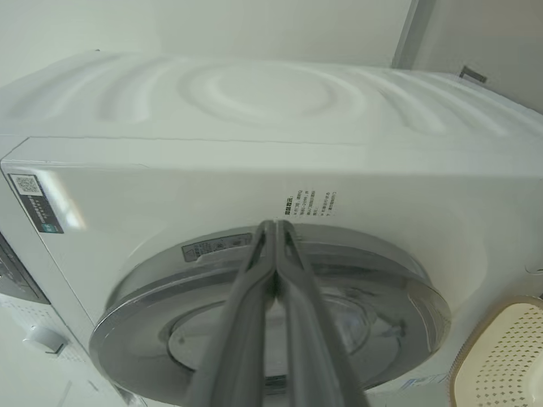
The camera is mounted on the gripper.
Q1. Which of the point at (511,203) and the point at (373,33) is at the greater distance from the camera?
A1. the point at (373,33)

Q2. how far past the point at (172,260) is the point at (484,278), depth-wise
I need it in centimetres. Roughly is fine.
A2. ~9 cm

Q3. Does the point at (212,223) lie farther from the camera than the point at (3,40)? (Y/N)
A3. N

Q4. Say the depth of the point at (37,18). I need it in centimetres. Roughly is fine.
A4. ~64 cm

